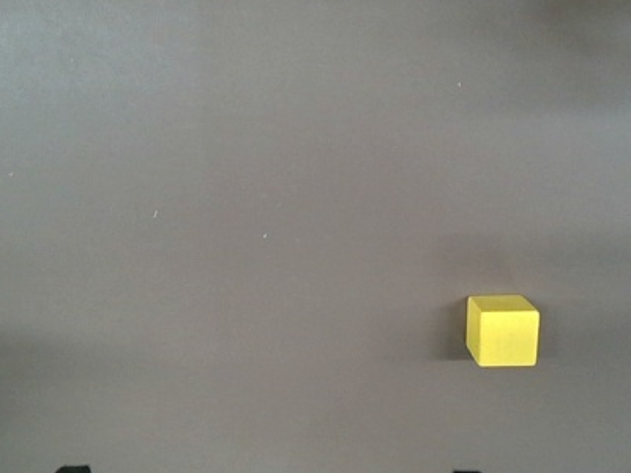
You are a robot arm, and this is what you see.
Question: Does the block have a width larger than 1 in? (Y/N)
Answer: Y.

